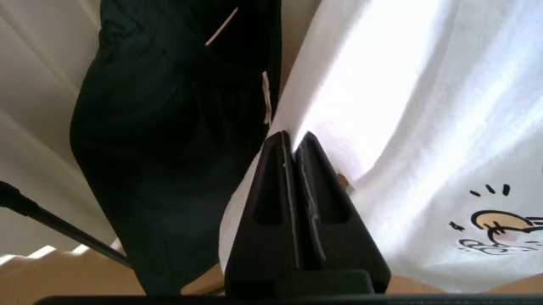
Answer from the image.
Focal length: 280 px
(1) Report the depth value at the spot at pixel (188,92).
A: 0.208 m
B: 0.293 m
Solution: B
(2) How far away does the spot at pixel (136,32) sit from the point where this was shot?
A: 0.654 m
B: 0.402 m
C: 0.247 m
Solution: C
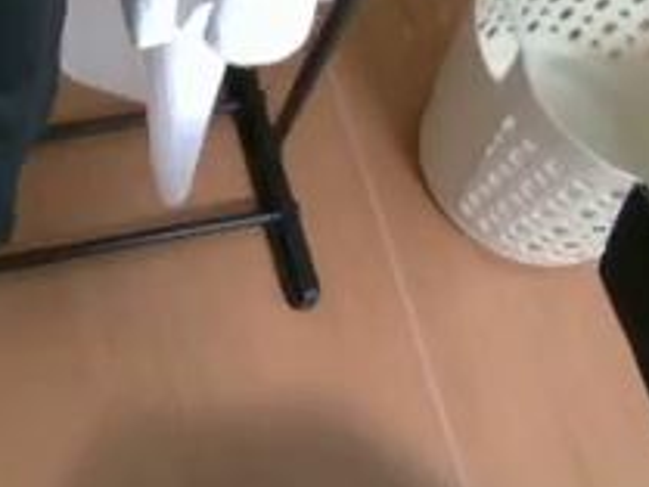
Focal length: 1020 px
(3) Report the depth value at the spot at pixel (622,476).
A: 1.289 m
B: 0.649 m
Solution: A
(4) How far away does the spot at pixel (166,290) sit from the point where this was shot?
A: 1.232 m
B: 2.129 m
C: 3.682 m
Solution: A
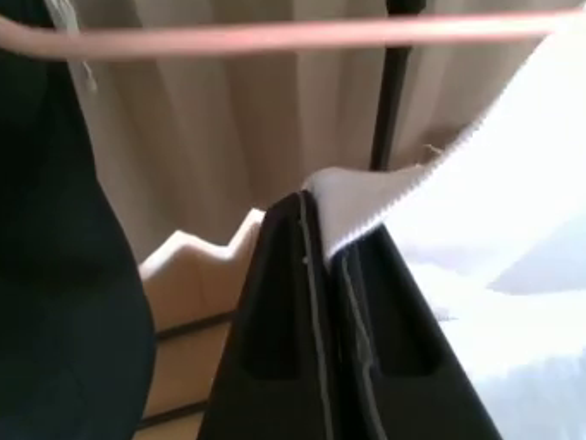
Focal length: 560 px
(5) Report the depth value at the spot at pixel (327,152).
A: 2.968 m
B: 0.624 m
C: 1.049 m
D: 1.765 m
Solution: C
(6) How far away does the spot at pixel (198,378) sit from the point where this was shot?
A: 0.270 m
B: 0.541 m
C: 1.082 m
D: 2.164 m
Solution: C
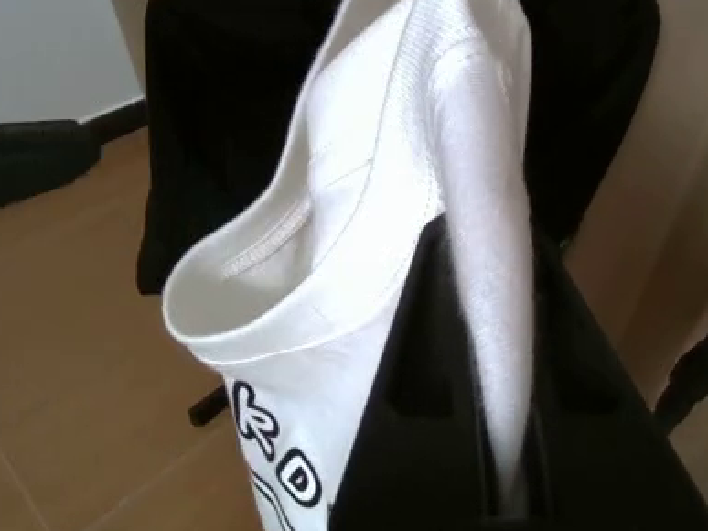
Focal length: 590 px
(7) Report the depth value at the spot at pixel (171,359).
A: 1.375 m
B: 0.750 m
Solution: A
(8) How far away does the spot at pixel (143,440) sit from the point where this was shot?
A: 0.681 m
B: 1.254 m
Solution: B
